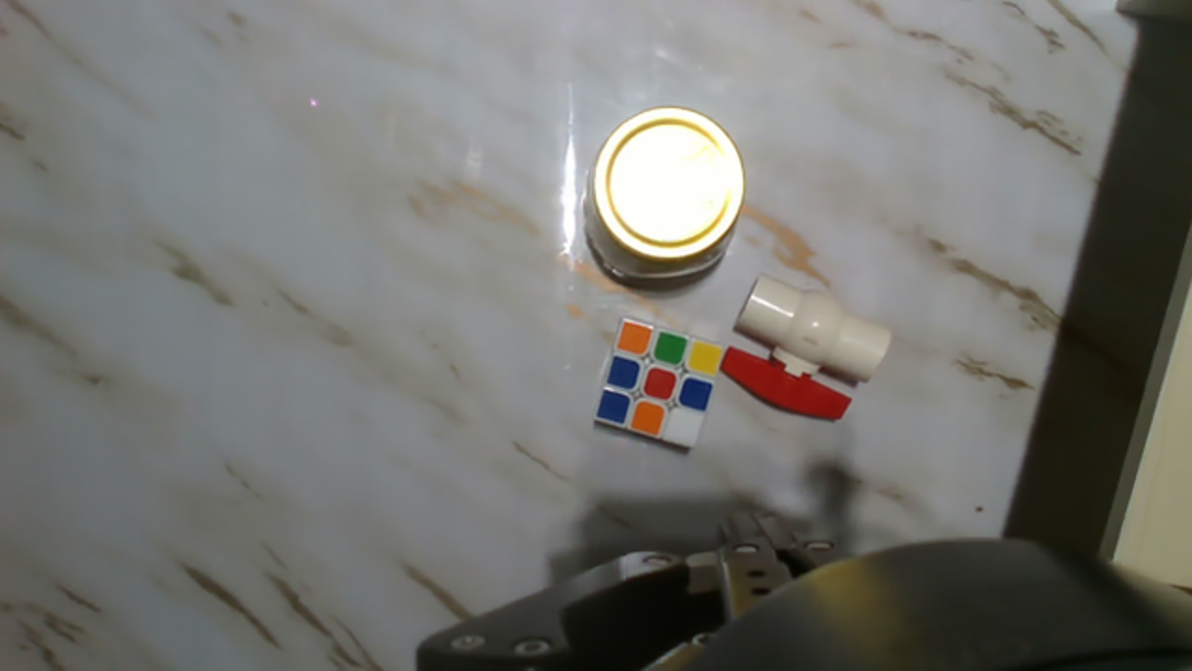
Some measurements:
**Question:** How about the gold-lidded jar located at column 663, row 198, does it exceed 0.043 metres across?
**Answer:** Yes

